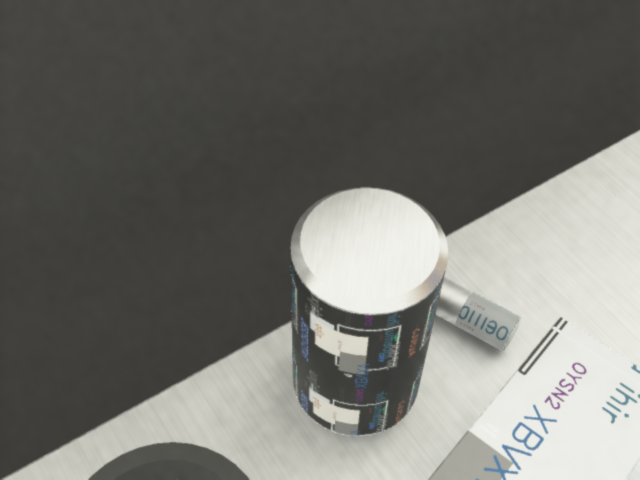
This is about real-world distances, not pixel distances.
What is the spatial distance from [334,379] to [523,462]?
9.0 centimetres

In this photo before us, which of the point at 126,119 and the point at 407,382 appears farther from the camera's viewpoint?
the point at 126,119

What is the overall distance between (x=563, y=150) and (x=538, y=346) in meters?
0.481

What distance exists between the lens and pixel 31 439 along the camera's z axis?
2.120ft

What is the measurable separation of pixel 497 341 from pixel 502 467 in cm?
11.3

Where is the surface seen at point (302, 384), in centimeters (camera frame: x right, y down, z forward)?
(-0.9, 7.0, 42.0)

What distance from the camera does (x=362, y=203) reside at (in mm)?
371

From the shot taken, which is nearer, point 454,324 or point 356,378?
point 356,378

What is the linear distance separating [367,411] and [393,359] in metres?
0.047

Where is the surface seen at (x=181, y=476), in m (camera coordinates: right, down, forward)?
(-0.067, 0.114, 0.417)

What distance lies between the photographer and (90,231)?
20.65 inches

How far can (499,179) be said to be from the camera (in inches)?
31.25

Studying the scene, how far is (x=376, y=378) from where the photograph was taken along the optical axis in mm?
385

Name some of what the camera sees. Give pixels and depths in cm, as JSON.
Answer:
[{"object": "can", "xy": [363, 307], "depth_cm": 34.2}]

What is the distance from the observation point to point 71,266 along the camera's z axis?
537 millimetres

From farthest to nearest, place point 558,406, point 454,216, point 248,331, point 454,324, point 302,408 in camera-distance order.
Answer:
1. point 454,216
2. point 248,331
3. point 454,324
4. point 302,408
5. point 558,406

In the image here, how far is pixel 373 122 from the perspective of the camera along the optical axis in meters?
0.616

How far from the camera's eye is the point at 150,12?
437 millimetres
